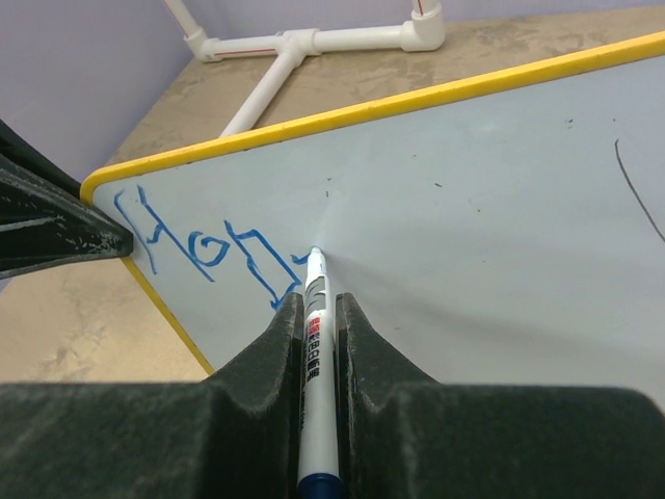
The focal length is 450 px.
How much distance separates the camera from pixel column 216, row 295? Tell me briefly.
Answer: Maybe 23.8 centimeters.
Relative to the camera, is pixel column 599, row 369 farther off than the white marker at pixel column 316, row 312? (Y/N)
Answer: Y
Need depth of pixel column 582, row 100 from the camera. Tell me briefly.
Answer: About 14.7 centimeters from the camera.
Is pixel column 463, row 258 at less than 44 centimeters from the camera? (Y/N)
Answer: Y
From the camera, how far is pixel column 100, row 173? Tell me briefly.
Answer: I'd estimate 20.1 centimeters.
